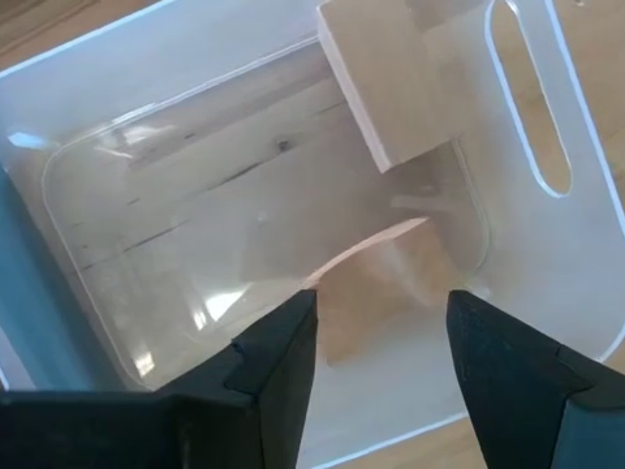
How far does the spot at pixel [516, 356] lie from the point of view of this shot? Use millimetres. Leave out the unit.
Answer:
68
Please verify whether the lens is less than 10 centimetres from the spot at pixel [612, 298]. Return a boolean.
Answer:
false
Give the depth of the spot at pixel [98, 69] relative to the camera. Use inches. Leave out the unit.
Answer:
7.4
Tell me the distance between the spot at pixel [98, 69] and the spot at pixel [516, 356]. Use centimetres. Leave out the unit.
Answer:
19.5
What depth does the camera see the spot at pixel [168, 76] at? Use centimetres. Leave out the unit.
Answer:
18.6
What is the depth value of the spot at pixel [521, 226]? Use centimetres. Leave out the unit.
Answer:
17.8
